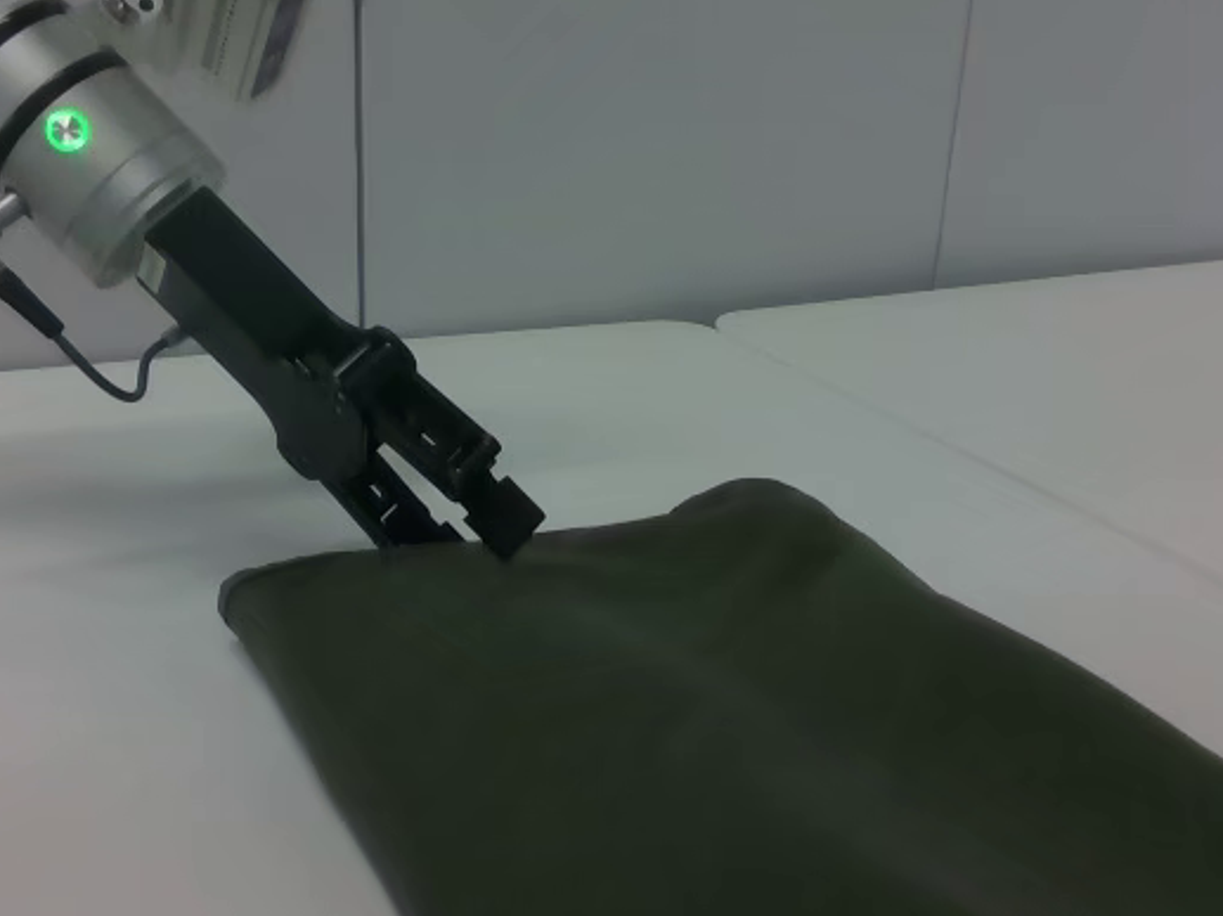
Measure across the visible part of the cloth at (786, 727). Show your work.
Physical size ≈ 25.3 cm
Opposite edges: (294, 727), (1169, 727)
Apparent size = 1169 − 294 = 875 px
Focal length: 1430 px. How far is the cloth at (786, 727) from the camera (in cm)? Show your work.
Distance = focal length × physical size / apparent size = 1430 × 25.3 / 875 = 41.3 cm
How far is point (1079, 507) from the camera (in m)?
0.59
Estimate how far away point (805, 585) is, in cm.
49.7
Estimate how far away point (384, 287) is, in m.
0.81
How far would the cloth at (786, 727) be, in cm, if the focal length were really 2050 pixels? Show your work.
Distance = focal length × physical size / apparent size = 2050 × 25.3 / 875 = 59.3 cm
